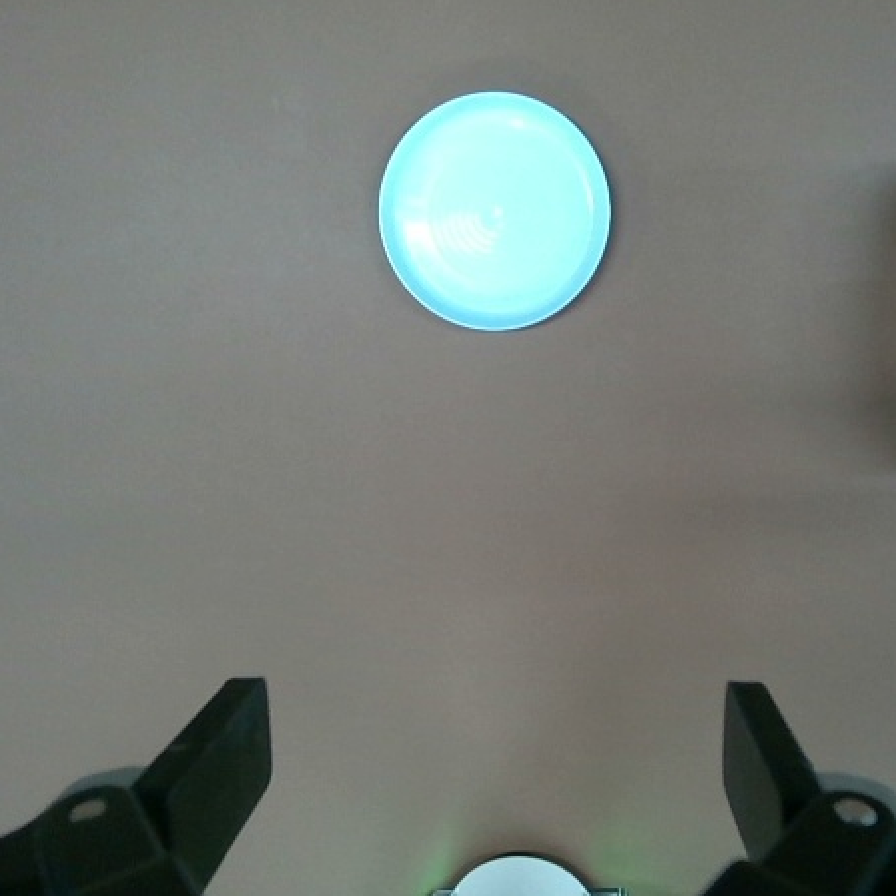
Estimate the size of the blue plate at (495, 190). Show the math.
Physical span ≈ 18.6 cm
Edges: (494, 92), (494, 330)
Span in the image = 330 − 92 = 238 px
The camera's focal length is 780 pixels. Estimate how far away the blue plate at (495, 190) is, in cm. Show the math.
Depth = focal length × physical span ÷ span in the image = 780 × 18.6 ÷ 238 = 61.0 cm
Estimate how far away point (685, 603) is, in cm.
69.1
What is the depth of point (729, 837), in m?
0.732
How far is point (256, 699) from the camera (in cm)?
14.6
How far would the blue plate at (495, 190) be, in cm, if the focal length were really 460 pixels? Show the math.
Depth = focal length × physical span ÷ span in the image = 460 × 18.6 ÷ 238 = 35.9 cm
